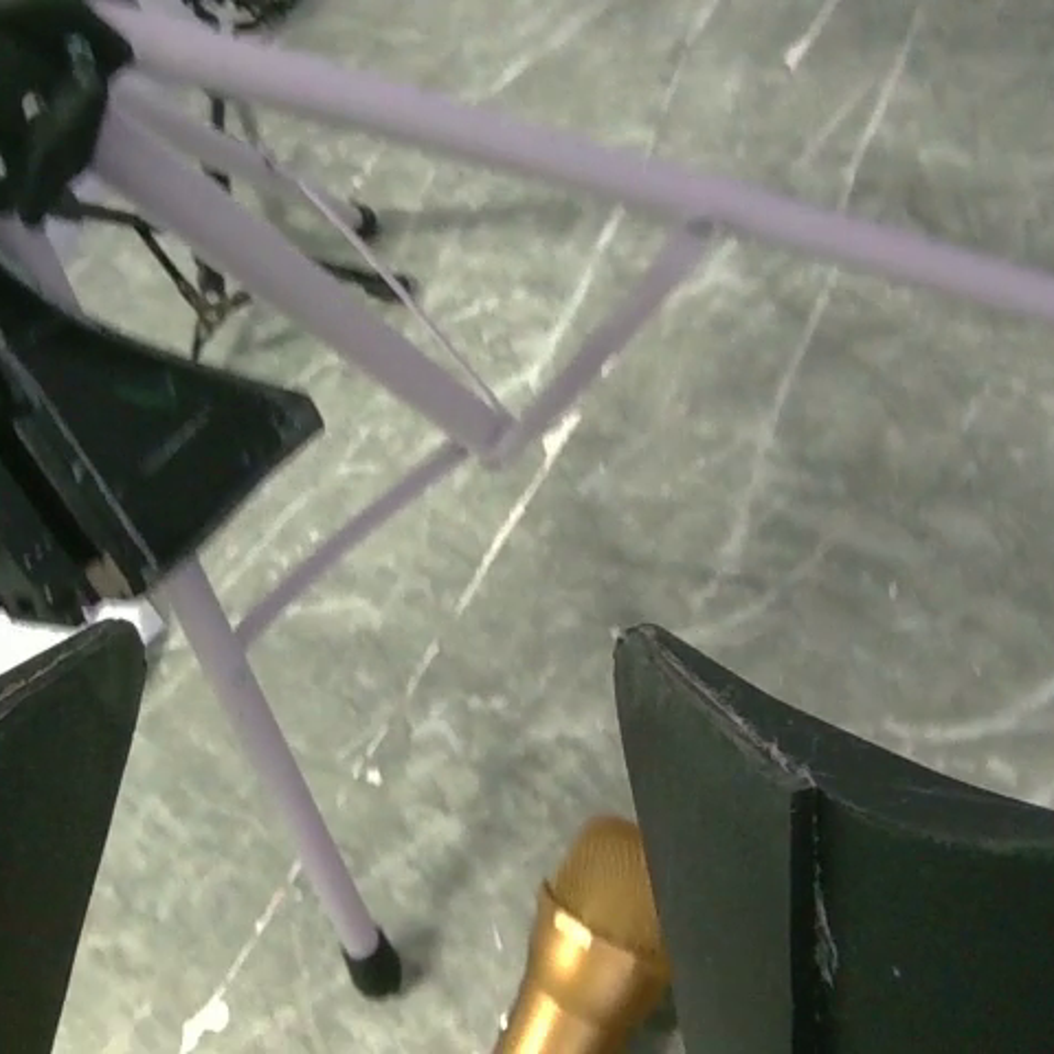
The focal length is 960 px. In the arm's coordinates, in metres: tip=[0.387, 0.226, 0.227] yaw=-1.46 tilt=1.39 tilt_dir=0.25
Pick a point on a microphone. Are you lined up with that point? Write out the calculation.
Microphone: at (593, 982)
Going straight down, the gripper lands at: (787, 829)
Error right in the image ≈ -0.052 m
Error up in the image ≈ -0.044 m
Image right, in the arm's axes = (cos(yaw), sin(yaw)) = (cos(-1.46), sin(-1.46)) = (0.111, -0.994)
Image up, in the arm's axes = (-sin(yaw), cos(yaw)) = (0.994, 0.111)
Move = error right · image right + error up · image up = -0.052 · (0.111, -0.994) + (-0.044) · (0.994, 0.111) = (-0.050, 0.047) m
New position = tip + move = (0.387, 0.226) + (-0.050, 0.047) = (0.337, 0.273) m
Distance to move = √((-0.050)² + 0.047²) = 0.069 m
Lined up (within 0.02 m)? 0.069 ≥ 0.02, so no
